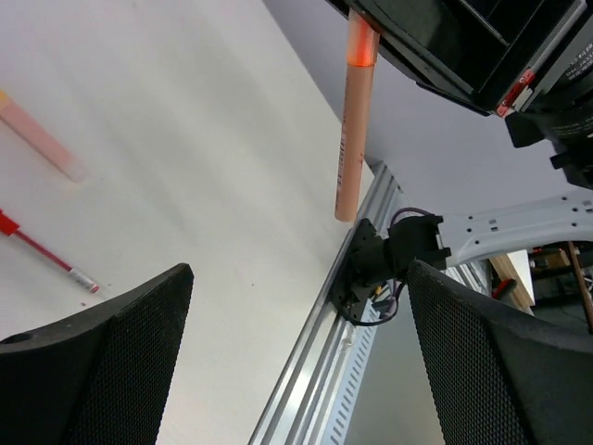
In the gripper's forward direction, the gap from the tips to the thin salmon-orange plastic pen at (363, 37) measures 6 centimetres.
